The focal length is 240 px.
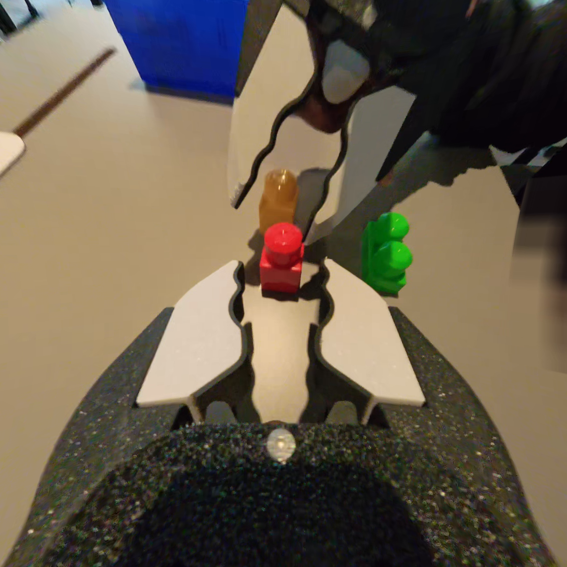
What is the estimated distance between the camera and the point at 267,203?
0.658 feet

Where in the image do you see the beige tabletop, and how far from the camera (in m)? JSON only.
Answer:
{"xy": [107, 245], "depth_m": 0.218}

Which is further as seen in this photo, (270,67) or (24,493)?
(24,493)

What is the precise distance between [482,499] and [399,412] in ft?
0.06

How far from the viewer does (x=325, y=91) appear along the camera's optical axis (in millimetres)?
151

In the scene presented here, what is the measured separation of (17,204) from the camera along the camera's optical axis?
233 millimetres

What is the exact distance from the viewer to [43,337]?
177 mm

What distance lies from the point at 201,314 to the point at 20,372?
177 mm

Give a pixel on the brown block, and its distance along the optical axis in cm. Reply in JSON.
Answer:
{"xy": [279, 200], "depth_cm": 19.6}

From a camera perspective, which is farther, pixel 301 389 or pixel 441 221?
pixel 441 221

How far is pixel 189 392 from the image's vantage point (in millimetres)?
63

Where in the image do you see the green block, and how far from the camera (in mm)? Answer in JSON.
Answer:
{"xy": [386, 255], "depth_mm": 185}

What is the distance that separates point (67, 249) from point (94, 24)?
1.724 feet

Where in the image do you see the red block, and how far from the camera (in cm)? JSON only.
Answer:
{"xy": [280, 267], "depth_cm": 17.4}

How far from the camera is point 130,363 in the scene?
0.07 m

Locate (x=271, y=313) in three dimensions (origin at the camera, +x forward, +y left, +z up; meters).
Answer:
(0.196, 0.010, -0.025)

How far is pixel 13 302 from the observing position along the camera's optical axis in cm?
18.8

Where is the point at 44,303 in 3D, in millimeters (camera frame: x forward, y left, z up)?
(189, 190, -16)

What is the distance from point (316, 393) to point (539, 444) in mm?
154

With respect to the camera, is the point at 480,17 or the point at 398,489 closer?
the point at 398,489

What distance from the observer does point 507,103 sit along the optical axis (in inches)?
9.79
